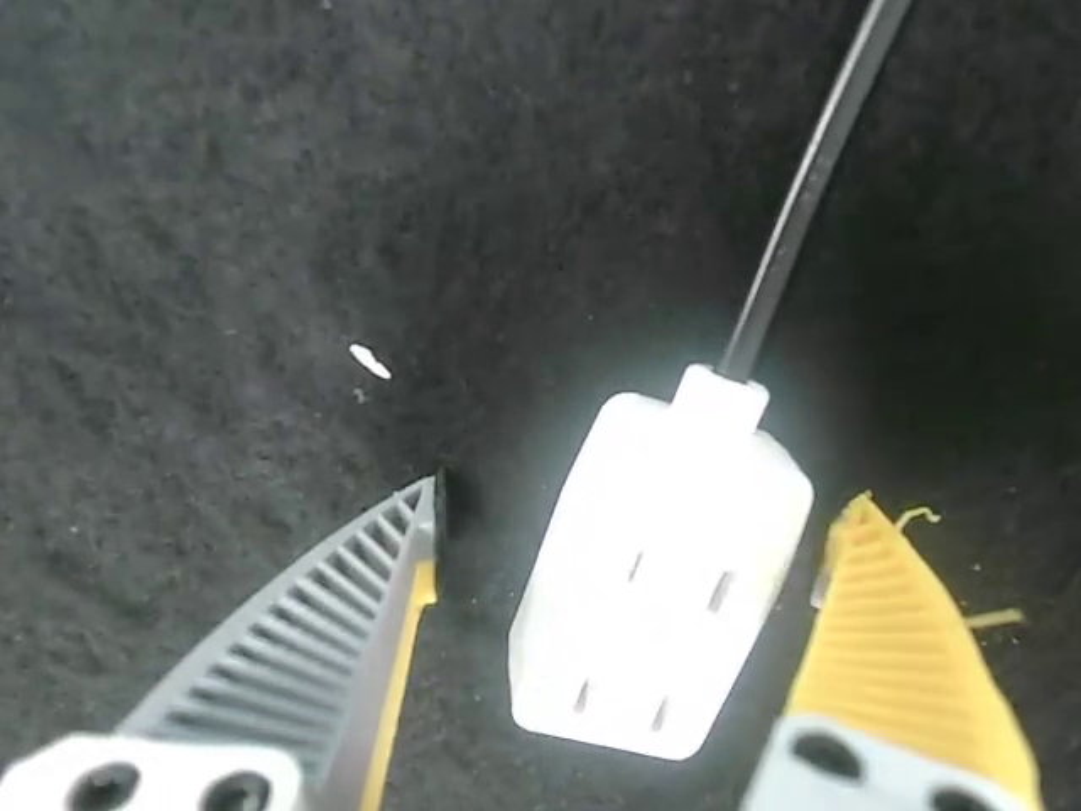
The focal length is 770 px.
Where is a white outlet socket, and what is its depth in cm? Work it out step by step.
Position in the image: (666, 575)
Edges: (595, 744), (730, 380)
Size in pixels = √((730 − 595)² + (744 − 380)²) = 388 px
Real size ≈ 5.3 cm
Distance from the camera = focal length × real size ÷ size in pixels = 770 × 5.3 ÷ 388 = 10.5 cm
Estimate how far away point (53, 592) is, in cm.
12.3
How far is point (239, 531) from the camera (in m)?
0.117
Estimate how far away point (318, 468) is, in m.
0.113
